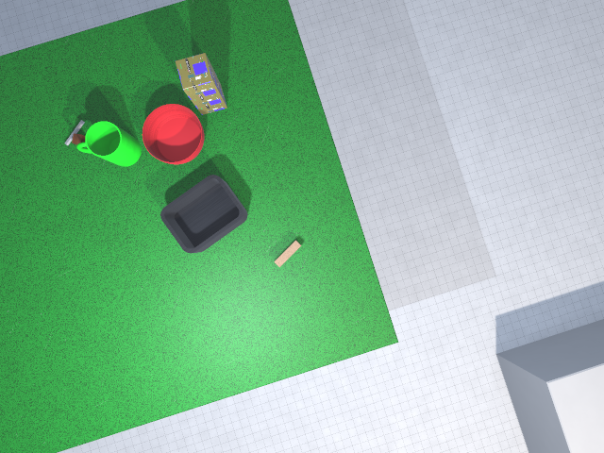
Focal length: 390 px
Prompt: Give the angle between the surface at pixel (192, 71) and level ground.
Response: 0°.

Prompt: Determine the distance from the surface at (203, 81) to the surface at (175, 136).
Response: 183 mm.

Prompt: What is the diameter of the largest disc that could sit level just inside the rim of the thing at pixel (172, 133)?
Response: 123 mm.

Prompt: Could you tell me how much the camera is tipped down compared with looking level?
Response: 87°.

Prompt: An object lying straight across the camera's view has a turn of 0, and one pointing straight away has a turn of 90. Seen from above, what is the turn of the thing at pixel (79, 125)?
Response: 56°.

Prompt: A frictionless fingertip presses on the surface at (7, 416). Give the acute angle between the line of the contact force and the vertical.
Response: 0°.

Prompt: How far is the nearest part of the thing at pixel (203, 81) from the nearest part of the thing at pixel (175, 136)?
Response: 13 mm.

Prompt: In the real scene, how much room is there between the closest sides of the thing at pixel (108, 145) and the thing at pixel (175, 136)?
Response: 27 mm.

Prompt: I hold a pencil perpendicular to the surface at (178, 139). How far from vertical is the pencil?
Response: 0°.

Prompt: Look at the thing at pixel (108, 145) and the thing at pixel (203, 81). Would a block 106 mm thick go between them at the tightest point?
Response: Yes.

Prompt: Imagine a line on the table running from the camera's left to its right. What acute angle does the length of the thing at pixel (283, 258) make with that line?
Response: 45°.

